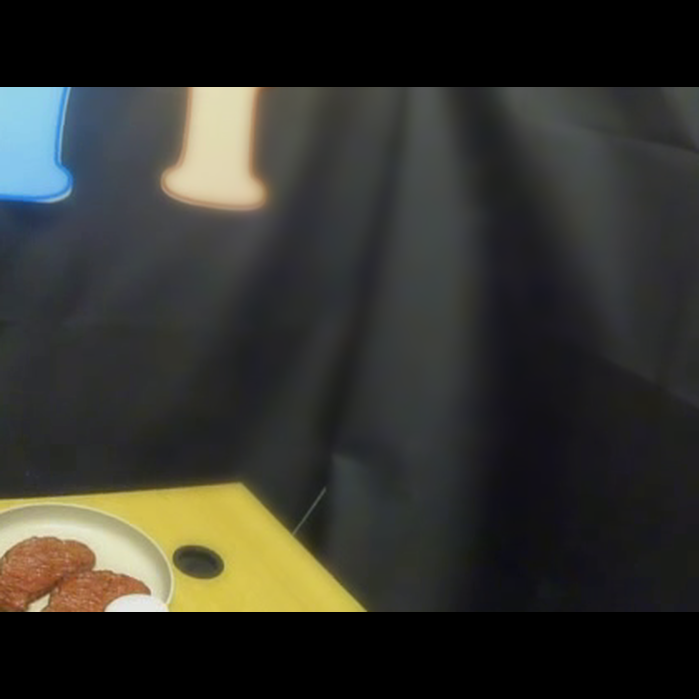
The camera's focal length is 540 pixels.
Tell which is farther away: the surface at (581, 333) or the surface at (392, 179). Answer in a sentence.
Between the surface at (392, 179) and the surface at (581, 333), the one that lies farther from the camera is the surface at (392, 179).
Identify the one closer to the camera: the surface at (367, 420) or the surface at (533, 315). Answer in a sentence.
Comparing the surface at (367, 420) with the surface at (533, 315), the nearer to the camera is the surface at (533, 315).
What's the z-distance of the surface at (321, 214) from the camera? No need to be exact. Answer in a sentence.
Measured from the camera, the surface at (321, 214) is 870 mm away.
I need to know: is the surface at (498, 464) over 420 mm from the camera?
yes
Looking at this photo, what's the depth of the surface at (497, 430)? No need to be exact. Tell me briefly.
The surface at (497, 430) sits 834 mm from the camera.
